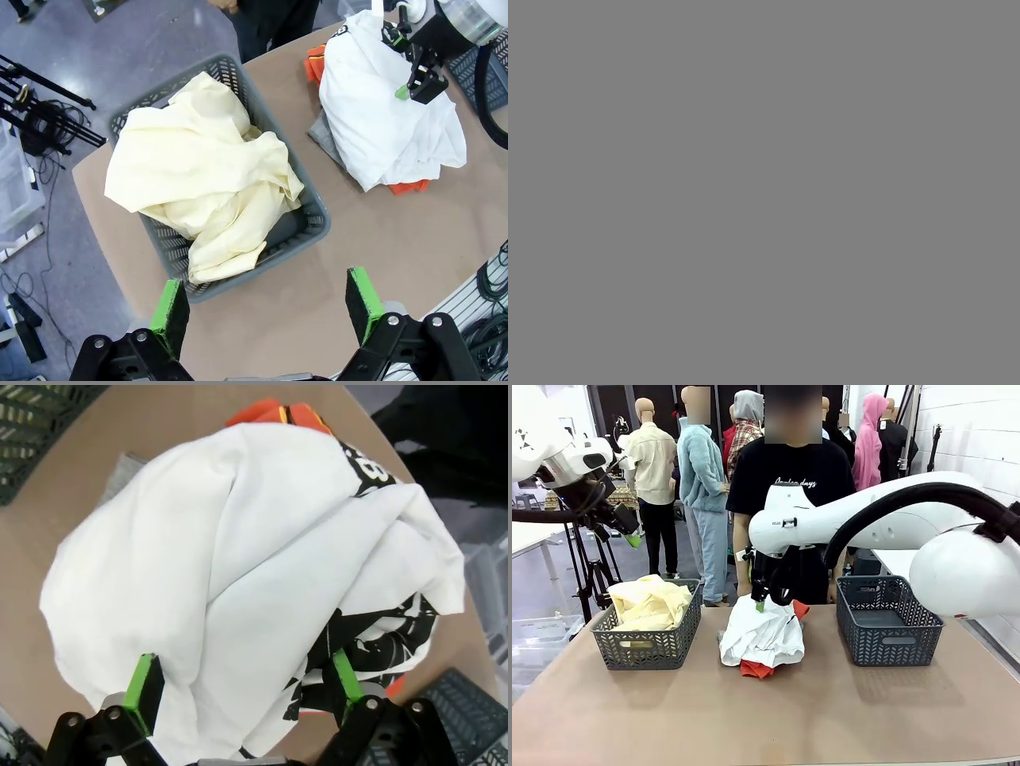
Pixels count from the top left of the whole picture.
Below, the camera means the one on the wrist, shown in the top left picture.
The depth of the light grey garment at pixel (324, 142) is 496 millimetres.
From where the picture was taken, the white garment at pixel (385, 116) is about 416 millimetres away.
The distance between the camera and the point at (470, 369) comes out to 59 millimetres.
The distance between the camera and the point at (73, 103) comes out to 1493 millimetres.
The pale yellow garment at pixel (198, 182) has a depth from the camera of 343 millimetres.
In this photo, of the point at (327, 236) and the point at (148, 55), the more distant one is the point at (148, 55).
